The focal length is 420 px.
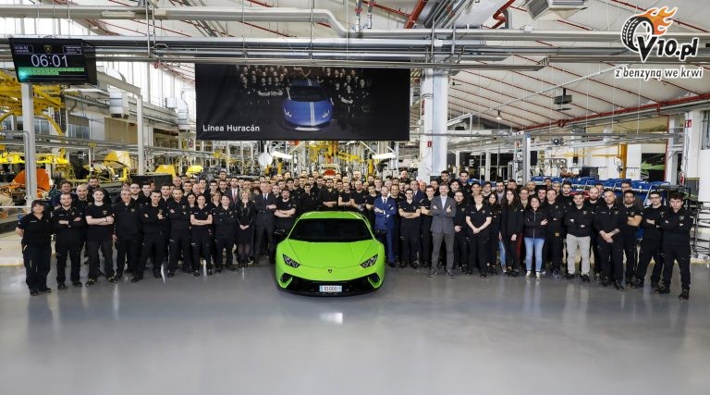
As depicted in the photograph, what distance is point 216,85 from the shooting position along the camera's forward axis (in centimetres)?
805

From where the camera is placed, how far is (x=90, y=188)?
23.8 ft

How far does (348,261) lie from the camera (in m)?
5.38

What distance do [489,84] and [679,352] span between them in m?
16.1

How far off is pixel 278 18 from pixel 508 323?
5375 mm

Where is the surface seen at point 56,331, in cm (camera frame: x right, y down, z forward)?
(-314, 141, 441)

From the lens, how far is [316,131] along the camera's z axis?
8.33m

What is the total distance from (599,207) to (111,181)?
1507cm

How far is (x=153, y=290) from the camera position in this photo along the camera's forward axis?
5844 millimetres

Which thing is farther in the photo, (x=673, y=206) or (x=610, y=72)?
(x=610, y=72)

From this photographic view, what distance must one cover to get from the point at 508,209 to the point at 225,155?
857 inches

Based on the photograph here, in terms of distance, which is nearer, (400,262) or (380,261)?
(380,261)

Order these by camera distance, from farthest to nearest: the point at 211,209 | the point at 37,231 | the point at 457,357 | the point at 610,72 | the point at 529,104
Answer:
the point at 529,104 > the point at 610,72 > the point at 211,209 > the point at 37,231 > the point at 457,357

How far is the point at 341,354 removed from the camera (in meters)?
3.90

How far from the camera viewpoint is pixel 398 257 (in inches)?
291

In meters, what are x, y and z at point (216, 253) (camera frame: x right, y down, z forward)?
(-2.27, 0.92, 6.88)

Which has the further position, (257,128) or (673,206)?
(257,128)

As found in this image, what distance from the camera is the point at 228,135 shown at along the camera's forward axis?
26.7 ft

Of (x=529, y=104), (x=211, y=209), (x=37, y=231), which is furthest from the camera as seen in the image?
(x=529, y=104)

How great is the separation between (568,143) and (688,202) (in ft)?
49.7

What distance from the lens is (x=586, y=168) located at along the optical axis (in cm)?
2084

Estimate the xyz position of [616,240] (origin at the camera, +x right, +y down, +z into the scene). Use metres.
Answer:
(3.78, 0.62, 6.07)

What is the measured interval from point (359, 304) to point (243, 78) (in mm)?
5126
